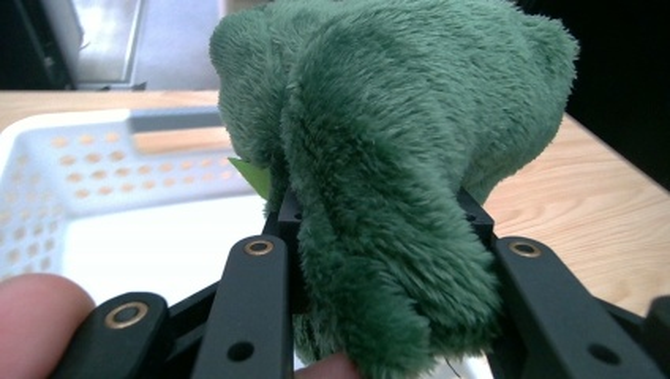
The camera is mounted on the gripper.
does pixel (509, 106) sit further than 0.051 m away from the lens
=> Yep
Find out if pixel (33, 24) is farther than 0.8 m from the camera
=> Yep
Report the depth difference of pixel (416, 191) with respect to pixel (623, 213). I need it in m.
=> About -0.326 m
